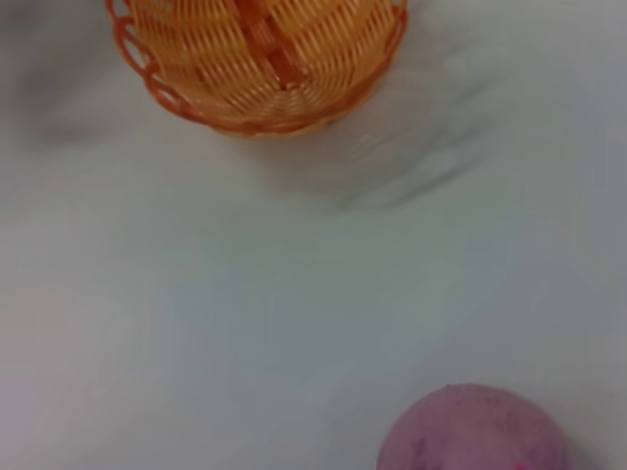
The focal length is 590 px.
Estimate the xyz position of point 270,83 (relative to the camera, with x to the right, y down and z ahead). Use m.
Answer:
(-0.023, -0.072, 0.281)

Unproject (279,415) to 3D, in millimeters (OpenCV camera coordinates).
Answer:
(-15, 67, 223)

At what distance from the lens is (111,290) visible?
0.851ft

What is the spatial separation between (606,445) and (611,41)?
0.592 feet

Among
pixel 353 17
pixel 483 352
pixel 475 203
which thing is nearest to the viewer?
pixel 483 352

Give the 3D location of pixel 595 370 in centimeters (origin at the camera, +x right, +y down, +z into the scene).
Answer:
(9.8, 4.8, 21.3)

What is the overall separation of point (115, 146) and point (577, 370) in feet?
0.752

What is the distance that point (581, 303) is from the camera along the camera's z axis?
0.224 metres

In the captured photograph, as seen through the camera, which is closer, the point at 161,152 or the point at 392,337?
the point at 392,337

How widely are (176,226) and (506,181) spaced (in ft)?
0.478

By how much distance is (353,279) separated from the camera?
24.3cm

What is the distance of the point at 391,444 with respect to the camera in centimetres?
18.5

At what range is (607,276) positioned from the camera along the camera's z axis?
22.7 cm

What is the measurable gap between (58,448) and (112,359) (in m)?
0.038

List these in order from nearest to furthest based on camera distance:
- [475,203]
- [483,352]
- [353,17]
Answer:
[483,352], [475,203], [353,17]

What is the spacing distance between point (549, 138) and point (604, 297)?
0.074m

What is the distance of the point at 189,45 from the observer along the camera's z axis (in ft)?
0.954

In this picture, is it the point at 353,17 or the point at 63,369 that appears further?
the point at 353,17

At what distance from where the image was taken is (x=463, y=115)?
0.271 m

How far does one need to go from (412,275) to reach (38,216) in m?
0.178

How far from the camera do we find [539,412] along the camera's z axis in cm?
19.3

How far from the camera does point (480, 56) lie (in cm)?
28.4
